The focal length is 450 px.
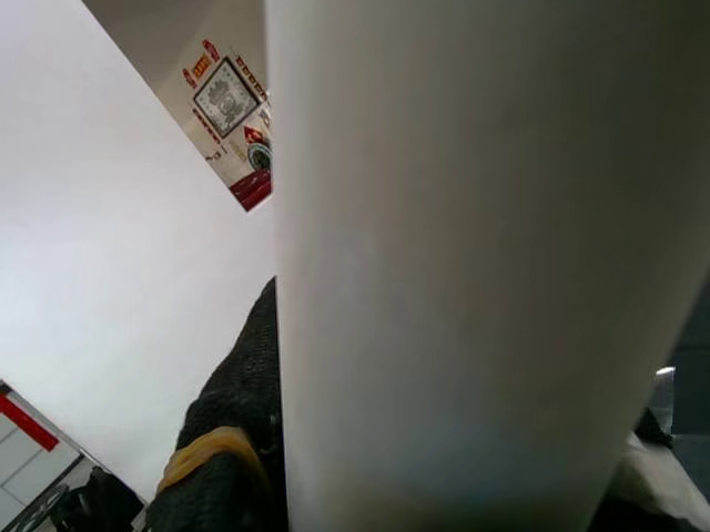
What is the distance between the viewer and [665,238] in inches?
1.93

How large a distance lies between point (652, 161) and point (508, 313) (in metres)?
0.021

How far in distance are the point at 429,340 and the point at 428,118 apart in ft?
0.085

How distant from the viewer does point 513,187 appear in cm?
4.7

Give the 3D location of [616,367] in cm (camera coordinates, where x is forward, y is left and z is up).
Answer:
(5.6, -3.2, -1.4)

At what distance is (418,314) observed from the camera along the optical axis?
0.175 feet

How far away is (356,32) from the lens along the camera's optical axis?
45 millimetres

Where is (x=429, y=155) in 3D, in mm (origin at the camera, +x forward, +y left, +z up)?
(47, -8, 10)

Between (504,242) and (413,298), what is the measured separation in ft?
0.040

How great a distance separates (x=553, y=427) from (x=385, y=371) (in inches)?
0.93

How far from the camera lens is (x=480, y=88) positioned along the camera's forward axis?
4.4 cm

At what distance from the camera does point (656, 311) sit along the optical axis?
5.3 centimetres

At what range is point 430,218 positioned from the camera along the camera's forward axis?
0.049 m

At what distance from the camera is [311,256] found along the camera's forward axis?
0.181 ft

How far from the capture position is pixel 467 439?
0.197ft

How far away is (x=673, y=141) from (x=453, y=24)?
2.5 centimetres

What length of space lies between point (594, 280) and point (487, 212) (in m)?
0.015

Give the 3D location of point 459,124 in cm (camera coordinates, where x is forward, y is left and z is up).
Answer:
(4.6, -1.0, 1.3)
